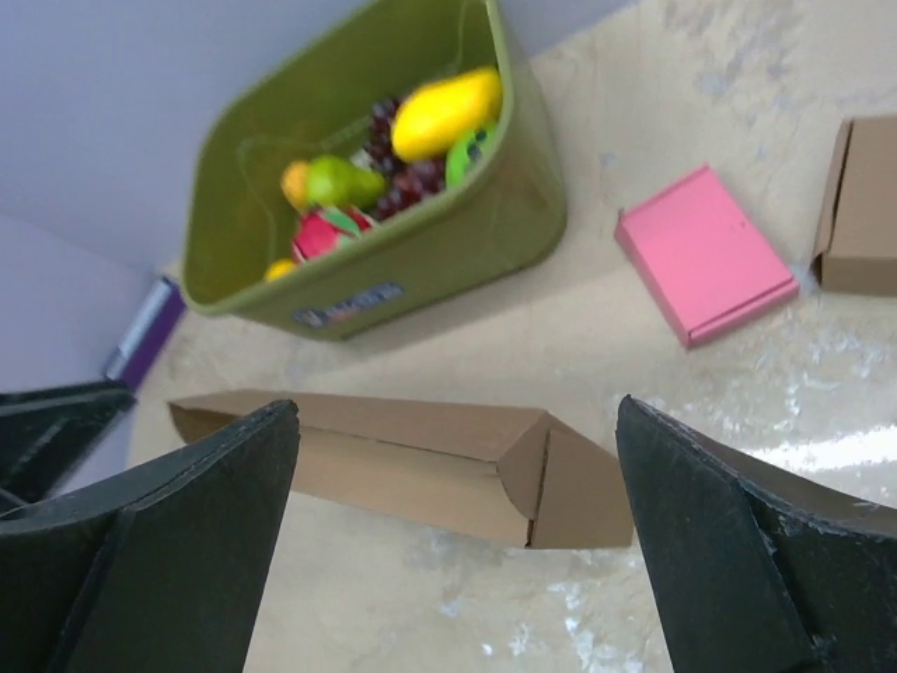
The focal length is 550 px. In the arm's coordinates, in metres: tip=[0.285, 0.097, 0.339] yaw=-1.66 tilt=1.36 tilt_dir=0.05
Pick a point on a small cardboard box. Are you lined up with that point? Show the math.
Small cardboard box: at (506, 476)
Where the gripper would land if it went straight down: (702, 529)
Error right in the image ≈ -0.040 m
Error up in the image ≈ 0.004 m
Image right, in the arm's axes = (cos(yaw), sin(yaw)) = (cos(-1.66), sin(-1.66)) = (-0.089, -0.996)
Image up, in the arm's axes = (-sin(yaw), cos(yaw)) = (0.996, -0.089)
Move = error right × image right + error up × image up = -0.040 × (-0.089, -0.996) + 0.004 × (0.996, -0.089) = (0.008, 0.039) m
New position = tip + move = (0.285, 0.097) + (0.008, 0.039) = (0.293, 0.136) m
Distance to move = √(0.008² + 0.039²) = 0.040 m
Lined up (within 0.02 m)? 0.040 ≥ 0.02, so no
